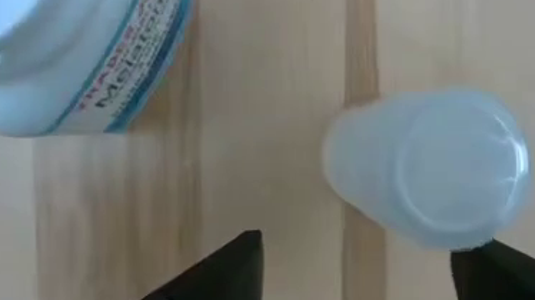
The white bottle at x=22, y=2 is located 8.1 cm from the end effector's fingertips.
